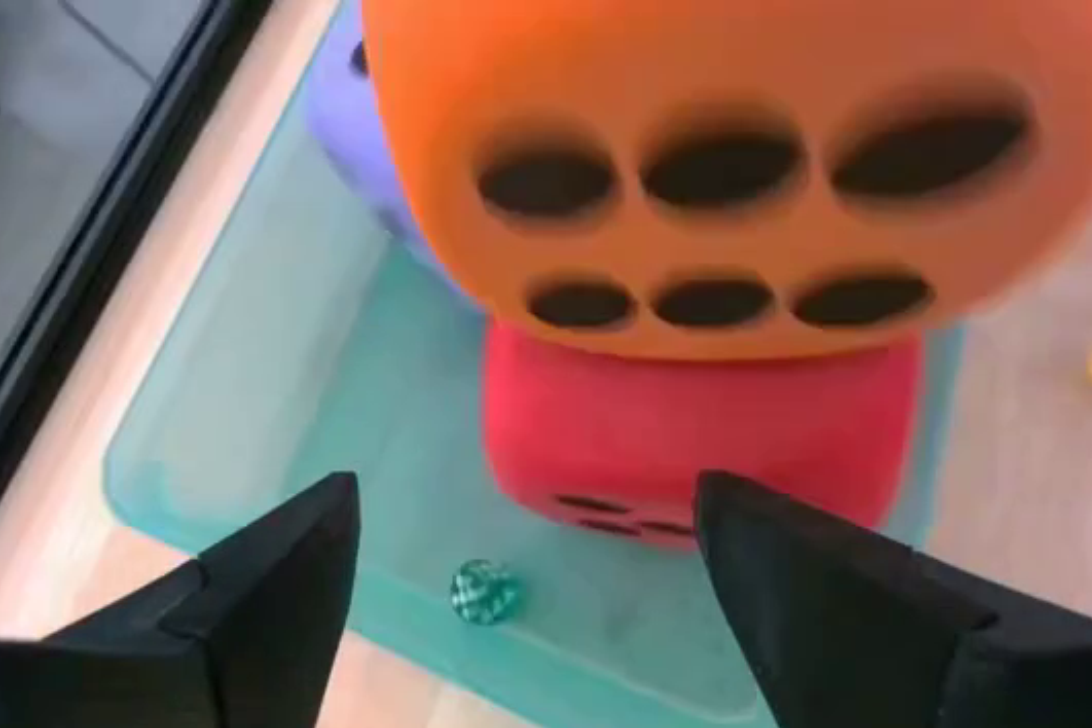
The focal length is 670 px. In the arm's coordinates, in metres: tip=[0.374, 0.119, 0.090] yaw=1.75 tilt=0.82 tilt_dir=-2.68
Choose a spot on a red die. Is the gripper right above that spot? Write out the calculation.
Red die: at (698, 420)
Spot straight below the gripper: (596, 574)
Error right in the image ≈ 0.029 m
Error up in the image ≈ 0.013 m
Image right, in the arm's axes = (cos(yaw), sin(yaw)) = (cos(1.75), sin(1.75)) = (-0.178, 0.984)
Image up, in the arm's axes = (-sin(yaw), cos(yaw)) = (-0.984, -0.178)
Move = error right × image right + error up × image up = 0.029 × (-0.178, 0.984) + 0.013 × (-0.984, -0.178) = (-0.018, 0.026) m
Target = tip + move = (0.374, 0.119) + (-0.018, 0.026) = (0.356, 0.145) m
Distance to move = √((-0.018)² + 0.026²) = 0.032 m
Lined up (within 0.02 m)? 0.032 ≥ 0.02, so no
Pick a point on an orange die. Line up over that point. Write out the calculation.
Orange die: at (708, 165)
Spot straight below the gripper: (596, 574)
Error right in the image ≈ 0.030 m
Error up in the image ≈ 0.019 m
Image right, in the arm's axes = (cos(yaw), sin(yaw)) = (cos(1.75), sin(1.75)) = (-0.178, 0.984)
Image up, in the arm's axes = (-sin(yaw), cos(yaw)) = (-0.984, -0.178)
Move = error right × image right + error up × image up = 0.030 × (-0.178, 0.984) + 0.019 × (-0.984, -0.178) = (-0.024, 0.026) m
Target = tip + move = (0.374, 0.119) + (-0.024, 0.026) = (0.350, 0.145) m
Distance to move = √((-0.024)² + 0.026²) = 0.035 m
Lined up before the move (within 0.02 m)? 0.035 ≥ 0.02, so no
